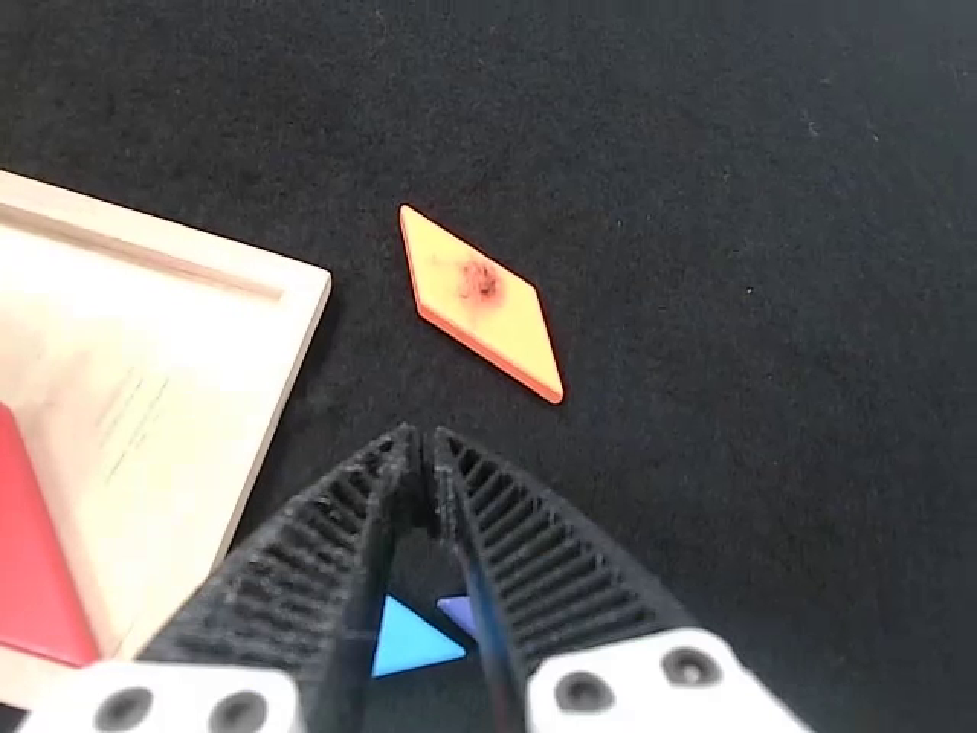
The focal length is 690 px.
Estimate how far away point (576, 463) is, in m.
0.194
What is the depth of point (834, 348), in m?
0.226
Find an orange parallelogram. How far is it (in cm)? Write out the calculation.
Location: (480, 303)
Edge pixels: (456, 339), (504, 268)
Size in pixels = sqrt((504 - 456)^2 + (339 - 268)^2) = 86 px
Actual size ≈ 2.6 cm
Depth = focal length * actual size / size in pixels = 690 * 2.6 / 86 = 20.9 cm
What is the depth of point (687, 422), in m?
0.205
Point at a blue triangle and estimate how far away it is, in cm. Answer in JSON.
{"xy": [409, 637], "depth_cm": 15.8}
